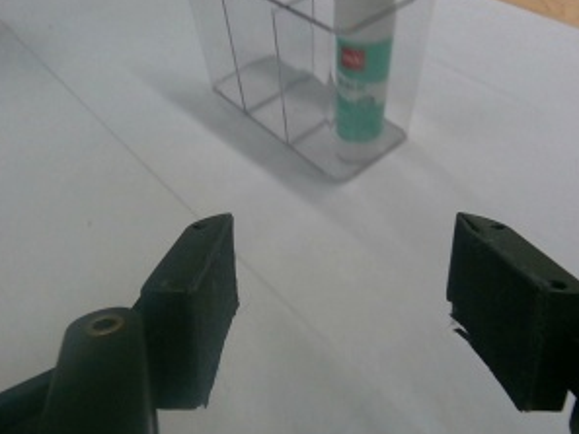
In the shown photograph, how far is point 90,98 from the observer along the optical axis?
0.292 m

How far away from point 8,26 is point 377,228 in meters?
0.354

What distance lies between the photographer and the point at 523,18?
1.044 feet

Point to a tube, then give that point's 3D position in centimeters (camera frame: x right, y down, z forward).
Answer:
[361, 76], at (3.1, -6.1, 18.2)

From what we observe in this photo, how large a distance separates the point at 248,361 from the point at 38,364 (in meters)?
0.088

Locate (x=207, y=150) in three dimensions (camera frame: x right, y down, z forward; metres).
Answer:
(-0.048, -0.039, 0.251)

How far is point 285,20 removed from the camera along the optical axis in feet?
0.588

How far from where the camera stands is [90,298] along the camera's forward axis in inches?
7.73

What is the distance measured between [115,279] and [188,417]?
2.97 inches

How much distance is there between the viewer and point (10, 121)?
11.11 inches

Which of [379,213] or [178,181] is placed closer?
[379,213]

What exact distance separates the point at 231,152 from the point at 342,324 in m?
0.122

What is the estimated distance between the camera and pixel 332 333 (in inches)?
6.99

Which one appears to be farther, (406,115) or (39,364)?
(406,115)

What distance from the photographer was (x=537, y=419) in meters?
0.151

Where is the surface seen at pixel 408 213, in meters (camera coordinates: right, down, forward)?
(0.060, -0.002, 0.213)

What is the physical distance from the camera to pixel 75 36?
0.345m

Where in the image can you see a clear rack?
[258,80]

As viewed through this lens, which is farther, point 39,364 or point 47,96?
point 47,96
